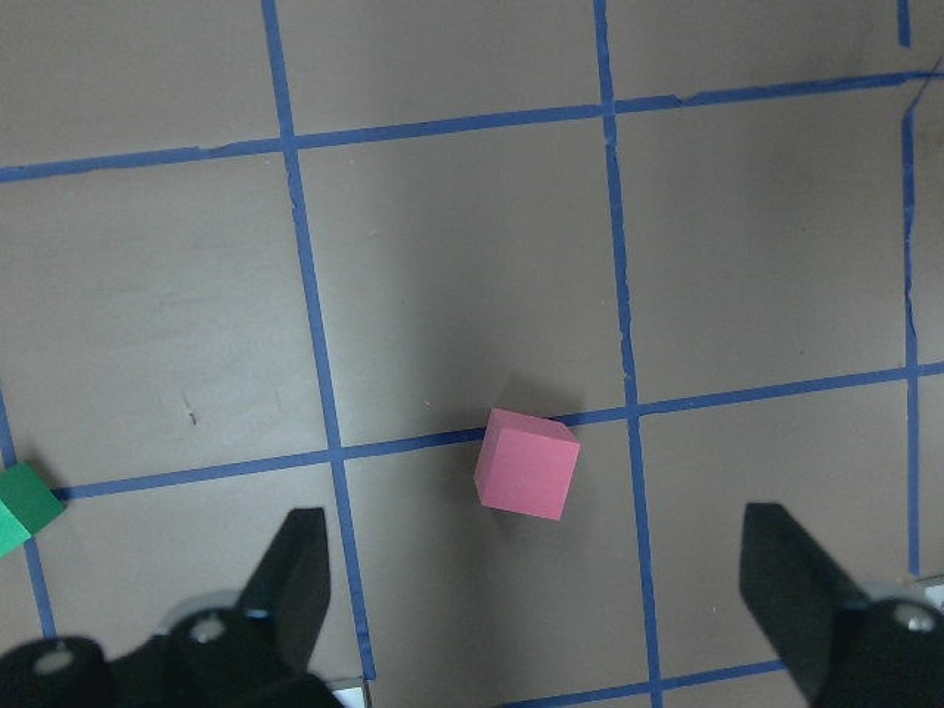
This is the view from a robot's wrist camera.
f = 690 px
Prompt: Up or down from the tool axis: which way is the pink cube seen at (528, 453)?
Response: down

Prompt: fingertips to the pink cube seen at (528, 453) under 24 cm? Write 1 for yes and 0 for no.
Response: 0

